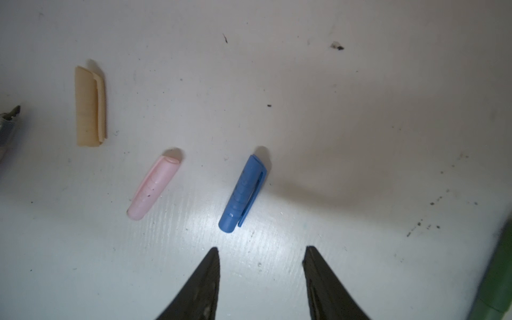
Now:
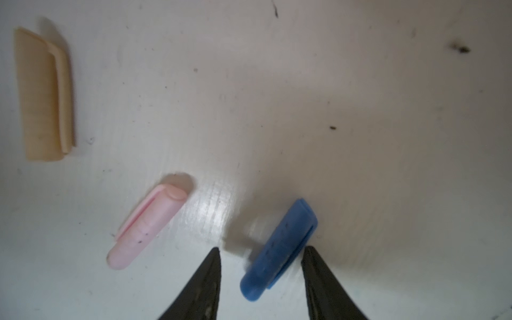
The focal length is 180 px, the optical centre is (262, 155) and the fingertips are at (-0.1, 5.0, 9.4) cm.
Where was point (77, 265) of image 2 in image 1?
[105, 224]
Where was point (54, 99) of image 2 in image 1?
[95, 106]
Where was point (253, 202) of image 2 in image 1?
[224, 162]
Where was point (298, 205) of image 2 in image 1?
[251, 159]
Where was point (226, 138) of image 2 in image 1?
[202, 120]
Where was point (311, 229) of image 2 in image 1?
[261, 175]
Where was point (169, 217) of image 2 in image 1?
[169, 178]
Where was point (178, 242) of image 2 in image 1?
[175, 200]
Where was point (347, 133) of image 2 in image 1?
[279, 108]
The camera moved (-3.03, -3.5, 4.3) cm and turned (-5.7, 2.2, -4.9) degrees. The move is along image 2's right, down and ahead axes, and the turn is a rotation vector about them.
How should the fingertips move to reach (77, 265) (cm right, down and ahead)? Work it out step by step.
Match in image 1: (105, 224)
Lens distortion: small
With the camera's turn undone = (105, 224) rotated by (5.7, -2.2, 4.9) degrees = (93, 192)
Parallax in y = 192 - 265 = -73 px
Pixels from centre = 192 - 155 = 37 px
Depth = (focal length × move down - pixels from centre × move ahead) / parallax = (180 × (-3.5) - 37 × 4.3) / (-73) = (-630 - 159.1) / (-73) = -789.1 / (-73) = 10.8 cm
Right of the camera ≈ -11.2 cm
Down from the camera ≈ 6.2 cm
Offset = (right, down, depth) - fingertips = (-11.2, 6.2, 10.8) - (-0.1, 5.0, 9.4) = (-11.1, 1.2, 1.4) cm
Would the fingertips close on that exact spot? no
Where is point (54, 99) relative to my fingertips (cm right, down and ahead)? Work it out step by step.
Match in image 1: (95, 106)
Lens distortion: small
With the camera's turn undone = (95, 106) rotated by (5.7, -2.2, 4.9) degrees = (81, 68)
Parallax in y = 68 - 99 = -31 px
Pixels from centre = 68 - 155 = -87 px
Depth = (focal length × move down - pixels from centre × move ahead) / parallax = (180 × (-3.5) - (-87) × 4.3) / (-31) = (-630 - (-374.1)) / (-31) = -255.9 / (-31) = 8.3 cm
Right of the camera ≈ -9.6 cm
Down from the camera ≈ -2.4 cm
Offset = (right, down, depth) - fingertips = (-9.6, -2.4, 8.3) - (-0.1, 5.0, 9.4) = (-9.5, -7.4, -1.1) cm
Would the fingertips close on that exact spot? no
